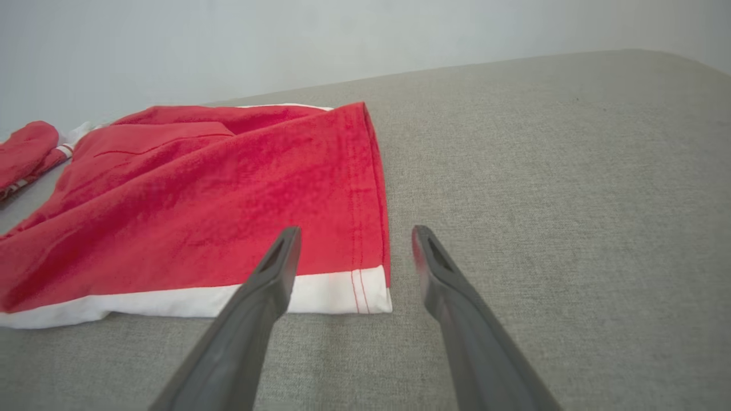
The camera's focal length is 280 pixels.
Question: How far apart, point to point, are pixel 99,162 and pixel 375,321? (in centimeters)
Answer: 22.2 cm.

Question: How far is pixel 99,162 from me, looking through this camera? (in centimeters)
Answer: 19.3 cm.

Question: Give me the depth of pixel 157,343. (in centimeters)
Answer: 15.5 cm.

